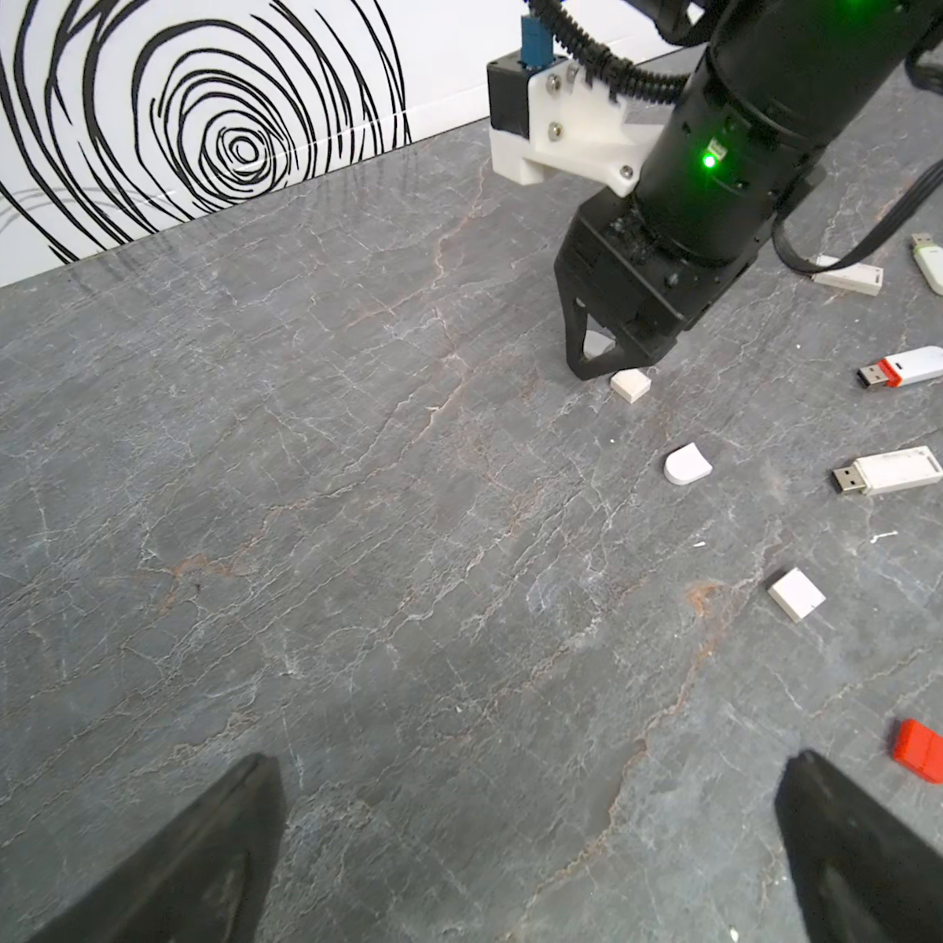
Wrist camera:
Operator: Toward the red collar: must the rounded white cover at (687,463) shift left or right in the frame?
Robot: right
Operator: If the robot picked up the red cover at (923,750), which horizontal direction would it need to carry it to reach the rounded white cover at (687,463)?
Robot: left
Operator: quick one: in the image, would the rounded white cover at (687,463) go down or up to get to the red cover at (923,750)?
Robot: down
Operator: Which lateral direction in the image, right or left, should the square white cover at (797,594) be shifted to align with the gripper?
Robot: left
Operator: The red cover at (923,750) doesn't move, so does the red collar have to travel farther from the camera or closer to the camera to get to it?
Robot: closer
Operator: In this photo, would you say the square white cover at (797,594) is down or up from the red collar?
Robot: down
